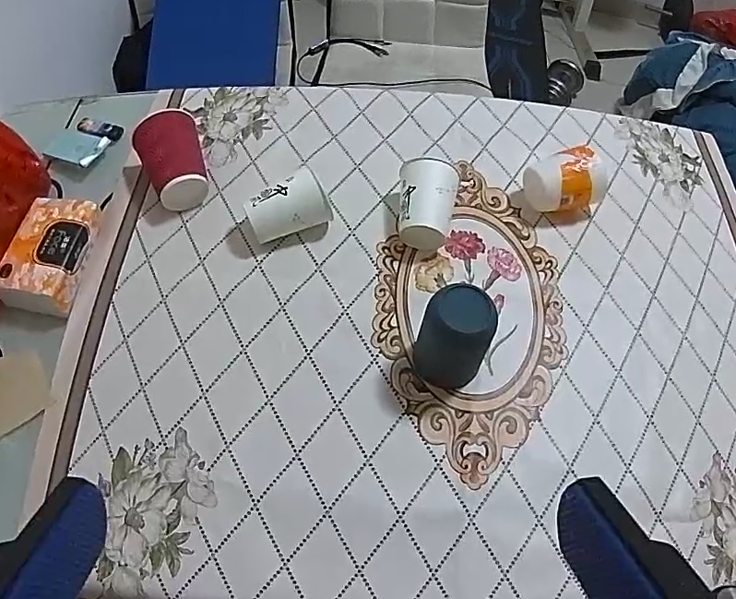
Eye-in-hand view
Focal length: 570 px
What's the distance to the point at (506, 227) from the camera position? A rough figure will do.
The estimated depth of the point at (506, 227) from the camera is 67 cm.
What's the distance to the point at (634, 508) from the camera position? A rough figure will do.
The estimated depth of the point at (634, 508) from the camera is 51 cm.
What's the distance to the point at (414, 351) from the camera position? A rough figure will do.
The estimated depth of the point at (414, 351) from the camera is 57 cm.
What's the distance to the point at (243, 374) from the camera position? A rough figure will do.
The estimated depth of the point at (243, 374) from the camera is 57 cm.
What's the distance to the point at (592, 288) from the camera position? A rough figure will do.
The estimated depth of the point at (592, 288) from the camera is 64 cm.
What's the distance to the point at (551, 6) from the camera position? A rough figure will do.
The estimated depth of the point at (551, 6) from the camera is 223 cm.
